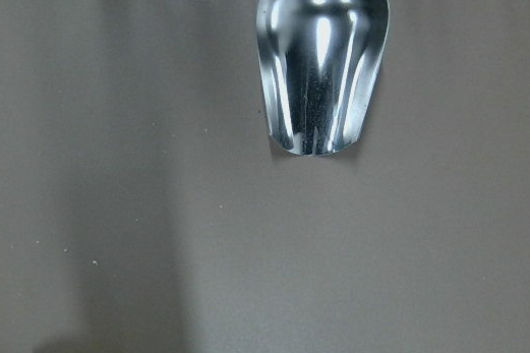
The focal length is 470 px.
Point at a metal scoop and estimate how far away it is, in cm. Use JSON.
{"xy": [322, 9], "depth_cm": 35.2}
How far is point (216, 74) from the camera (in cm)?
38.3
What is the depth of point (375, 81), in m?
0.376
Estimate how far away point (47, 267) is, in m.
0.393
